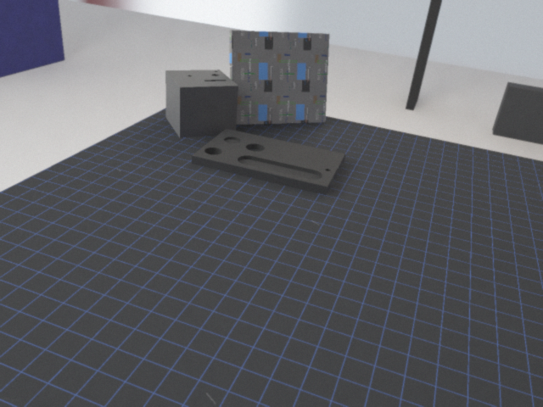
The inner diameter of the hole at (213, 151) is 2.1 cm.
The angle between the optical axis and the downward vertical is 61°.
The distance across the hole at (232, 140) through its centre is 2.1 cm.
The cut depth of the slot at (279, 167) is 0.5 cm.
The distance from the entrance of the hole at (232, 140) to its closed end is 0.3 cm.
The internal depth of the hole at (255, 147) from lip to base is 0.7 cm.
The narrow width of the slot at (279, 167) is 2.5 cm.
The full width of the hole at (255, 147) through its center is 2.4 cm.
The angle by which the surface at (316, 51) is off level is 76°.
